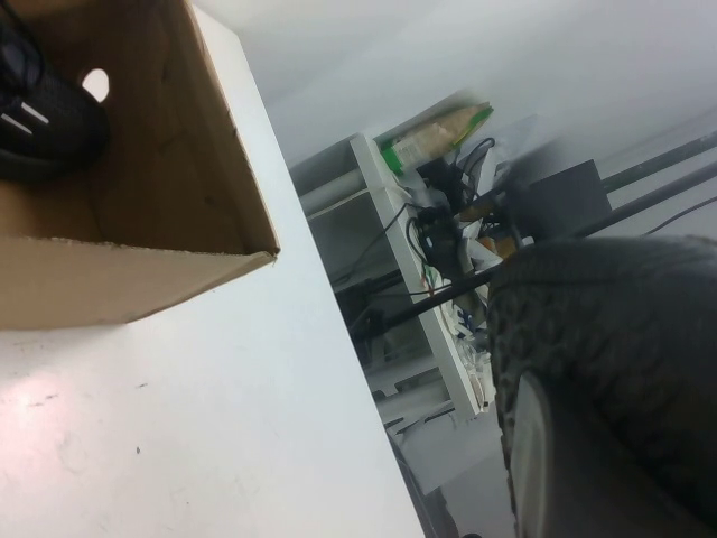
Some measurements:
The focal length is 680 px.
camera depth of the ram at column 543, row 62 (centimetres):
not in this picture
